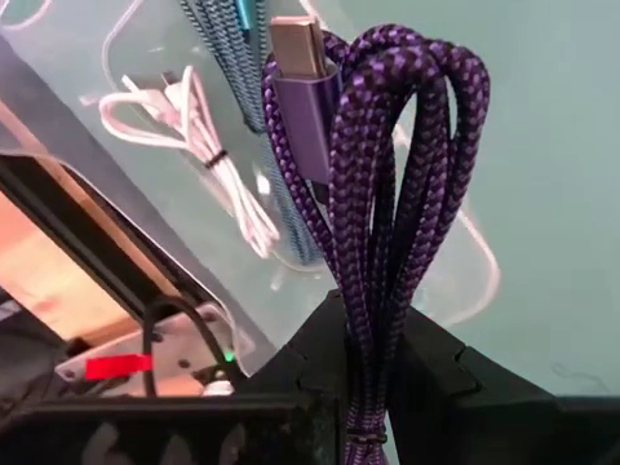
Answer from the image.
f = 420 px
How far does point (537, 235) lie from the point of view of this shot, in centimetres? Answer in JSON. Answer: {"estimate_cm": 22.3}
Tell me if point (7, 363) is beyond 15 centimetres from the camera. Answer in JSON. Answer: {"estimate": true}
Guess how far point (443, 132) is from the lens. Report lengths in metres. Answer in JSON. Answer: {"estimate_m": 0.065}
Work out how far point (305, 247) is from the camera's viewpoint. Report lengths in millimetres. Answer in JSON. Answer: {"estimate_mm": 237}
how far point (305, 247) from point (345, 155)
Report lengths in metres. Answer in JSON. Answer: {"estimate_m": 0.173}
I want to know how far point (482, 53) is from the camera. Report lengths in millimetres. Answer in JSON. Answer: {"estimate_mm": 180}
